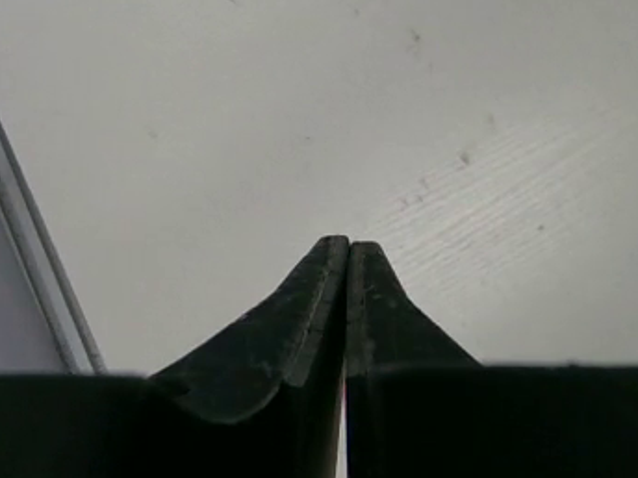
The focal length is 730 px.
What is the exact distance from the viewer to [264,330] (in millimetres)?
96

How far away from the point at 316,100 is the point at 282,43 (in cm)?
4.7

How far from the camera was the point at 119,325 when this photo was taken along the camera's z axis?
0.505m

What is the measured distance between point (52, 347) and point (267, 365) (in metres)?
0.536

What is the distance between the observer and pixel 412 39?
45.8 cm

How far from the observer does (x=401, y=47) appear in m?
0.459

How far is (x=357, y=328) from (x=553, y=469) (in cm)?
6.6

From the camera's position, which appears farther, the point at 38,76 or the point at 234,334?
the point at 38,76

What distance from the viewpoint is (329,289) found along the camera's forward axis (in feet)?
0.370

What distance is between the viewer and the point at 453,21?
1.478 ft

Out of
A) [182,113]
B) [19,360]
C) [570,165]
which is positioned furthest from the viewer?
[19,360]

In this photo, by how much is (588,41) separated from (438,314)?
0.192m

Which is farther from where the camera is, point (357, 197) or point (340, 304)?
point (357, 197)

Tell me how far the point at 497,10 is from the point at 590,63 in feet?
0.222

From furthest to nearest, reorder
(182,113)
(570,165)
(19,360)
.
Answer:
(19,360)
(182,113)
(570,165)

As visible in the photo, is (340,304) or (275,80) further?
(275,80)

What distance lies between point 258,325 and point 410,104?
14.81 inches

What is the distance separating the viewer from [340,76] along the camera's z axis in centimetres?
47.0

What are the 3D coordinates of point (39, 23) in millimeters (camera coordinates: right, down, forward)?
(-206, -160, 538)

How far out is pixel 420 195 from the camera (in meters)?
0.452

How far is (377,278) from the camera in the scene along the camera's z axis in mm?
118

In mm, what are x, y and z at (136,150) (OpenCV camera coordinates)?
(-126, -62, 509)

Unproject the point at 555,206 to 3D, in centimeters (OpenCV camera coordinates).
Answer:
(14.3, -2.0, 42.8)
